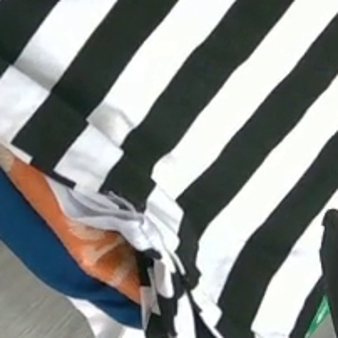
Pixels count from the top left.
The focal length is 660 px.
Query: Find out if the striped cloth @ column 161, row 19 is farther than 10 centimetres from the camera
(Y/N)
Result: Y.
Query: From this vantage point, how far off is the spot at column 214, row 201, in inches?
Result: It's about 11.8 inches away.
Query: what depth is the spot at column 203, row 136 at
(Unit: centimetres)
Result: Estimated at 28.6 centimetres.
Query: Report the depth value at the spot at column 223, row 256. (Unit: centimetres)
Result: Roughly 30.0 centimetres.
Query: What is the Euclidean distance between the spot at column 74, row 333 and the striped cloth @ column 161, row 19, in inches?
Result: About 8.3 inches apart.
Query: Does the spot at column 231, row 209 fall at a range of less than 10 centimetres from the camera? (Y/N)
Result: N.
